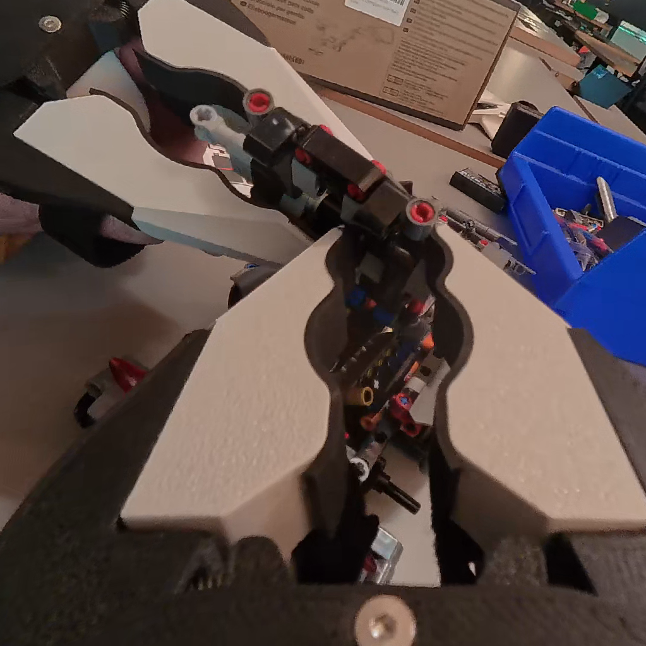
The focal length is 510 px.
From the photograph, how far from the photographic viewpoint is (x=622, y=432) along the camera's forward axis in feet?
0.232

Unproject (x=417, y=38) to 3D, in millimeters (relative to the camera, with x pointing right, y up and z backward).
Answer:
(101, 299, -494)

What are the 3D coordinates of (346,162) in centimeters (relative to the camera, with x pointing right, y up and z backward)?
(0.7, 3.9, -11.9)

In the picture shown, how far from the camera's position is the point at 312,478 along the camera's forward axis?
0.072 metres

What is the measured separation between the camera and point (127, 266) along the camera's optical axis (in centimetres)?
27.2

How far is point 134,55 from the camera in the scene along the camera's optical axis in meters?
0.181

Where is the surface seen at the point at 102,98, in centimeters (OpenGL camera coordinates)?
(-6.4, 6.9, -15.8)

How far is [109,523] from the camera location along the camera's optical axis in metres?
0.069

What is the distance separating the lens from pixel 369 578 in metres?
0.178

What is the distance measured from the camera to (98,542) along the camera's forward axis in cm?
6.7

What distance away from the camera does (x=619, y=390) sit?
0.251 ft

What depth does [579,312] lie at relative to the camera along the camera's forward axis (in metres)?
0.314
